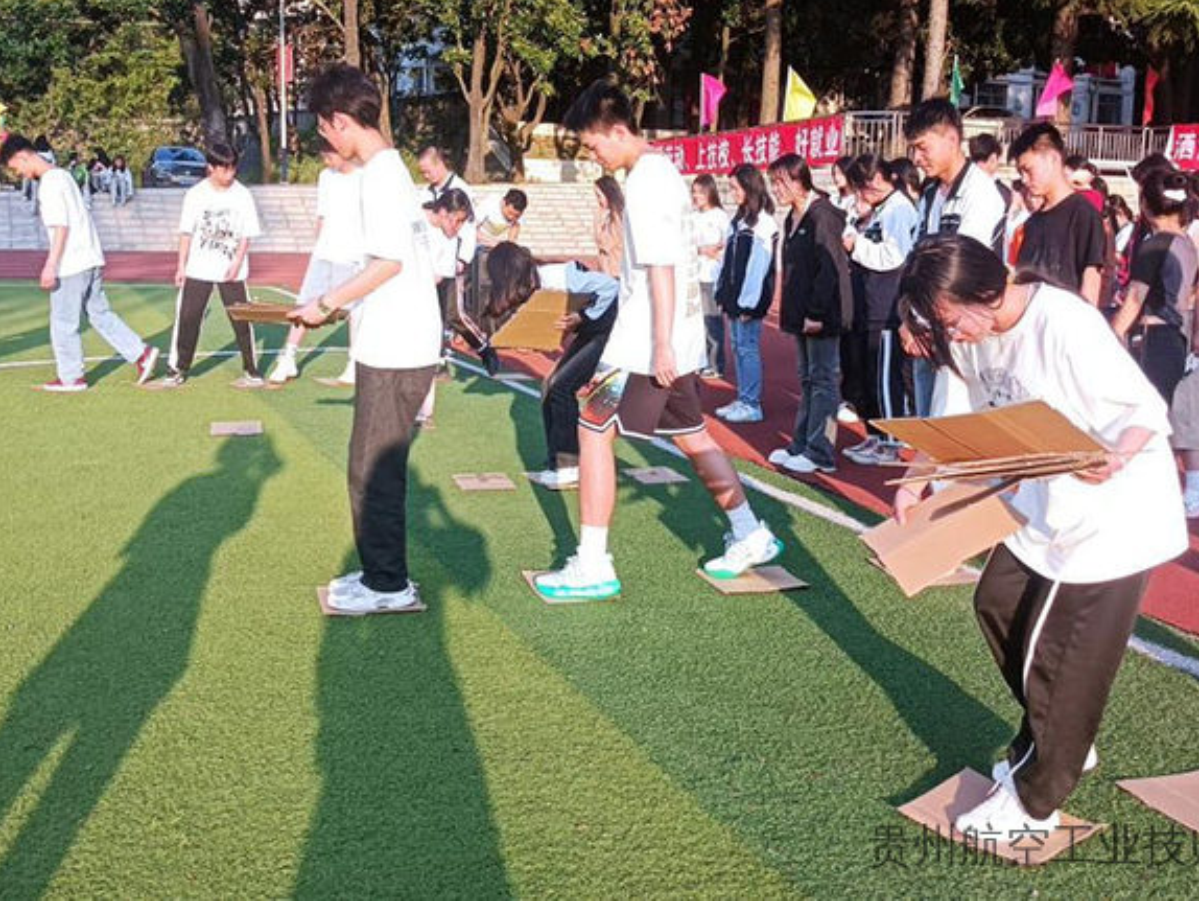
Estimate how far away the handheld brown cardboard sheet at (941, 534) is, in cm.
305.7
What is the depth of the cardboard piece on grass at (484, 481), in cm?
712.1
